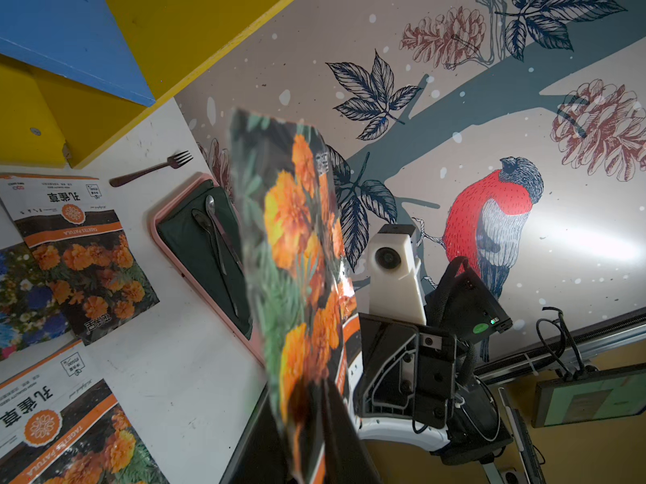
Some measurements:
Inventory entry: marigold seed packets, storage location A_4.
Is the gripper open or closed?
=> Closed on a flower packet.
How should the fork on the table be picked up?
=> Grip it by its handle, keeping clear of the tines.
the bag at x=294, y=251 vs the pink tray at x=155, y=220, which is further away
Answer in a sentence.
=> Looking at the bag at x=294, y=251 and the pink tray at x=155, y=220, the one further back is the pink tray.
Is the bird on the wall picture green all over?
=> No, it isn't.
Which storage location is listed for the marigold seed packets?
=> The marigold seed packets are listed at storage location A_4.
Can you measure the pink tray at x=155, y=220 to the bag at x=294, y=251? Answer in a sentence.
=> In the real scene, the pink tray at x=155, y=220 and the bag at x=294, y=251 are separated by 40.4 centimetres, point to point.
